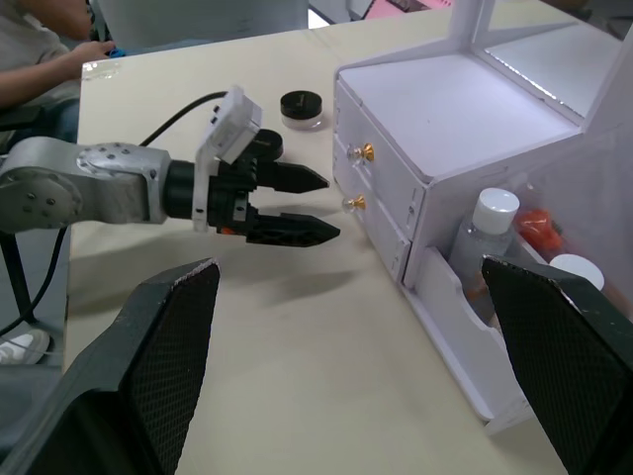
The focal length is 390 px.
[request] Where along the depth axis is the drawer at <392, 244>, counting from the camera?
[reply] 30.5 centimeters
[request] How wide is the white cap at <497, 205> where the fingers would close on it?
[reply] 2.1 centimeters
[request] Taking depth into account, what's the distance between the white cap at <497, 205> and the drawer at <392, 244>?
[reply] 9.4 centimeters
